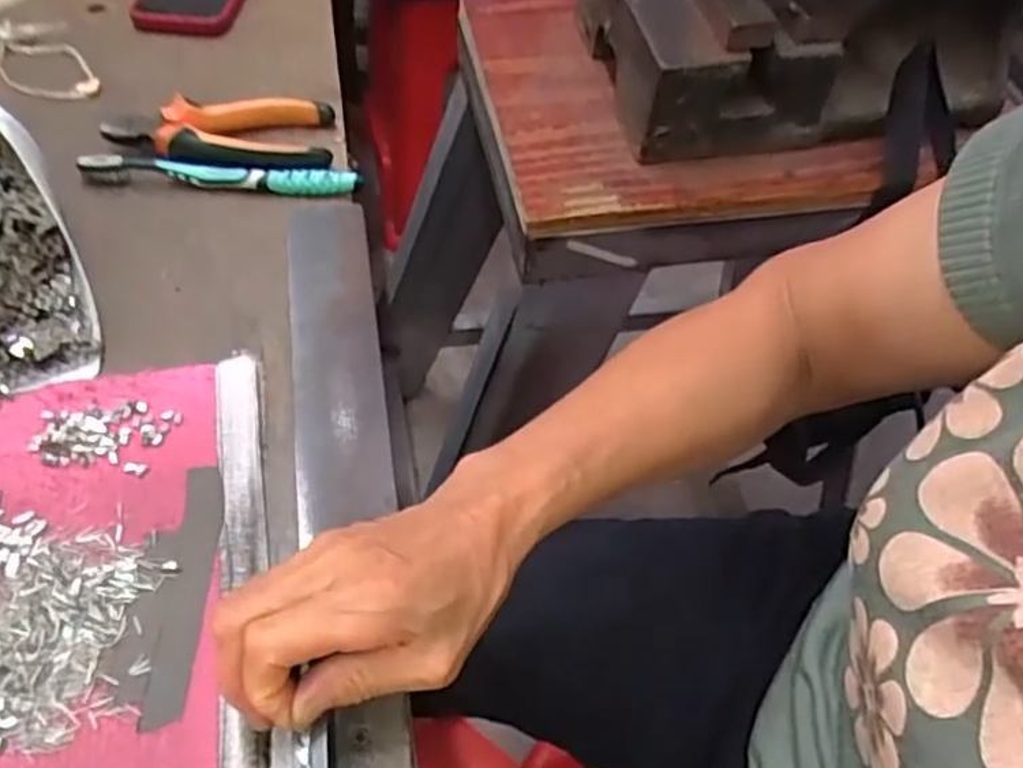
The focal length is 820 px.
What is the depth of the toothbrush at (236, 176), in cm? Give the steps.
Edges: (77, 167), (359, 185)
Actual size across the line of sight ≈ 18.4 cm
Size in pixels = √((359 - 77)² + (185 - 167)²) = 283 px
Distance from the camera = focal length · actual size / size in pixels = 820 · 18.4 / 283 = 53.3 cm
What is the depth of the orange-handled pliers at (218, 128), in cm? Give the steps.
Edges: (100, 123), (332, 126)
Actual size across the line of sight ≈ 15.7 cm
Size in pixels = √((332 - 100)² + (126 - 123)²) = 232 px
Distance from the camera = focal length · actual size / size in pixels = 820 · 15.7 / 232 = 55.5 cm
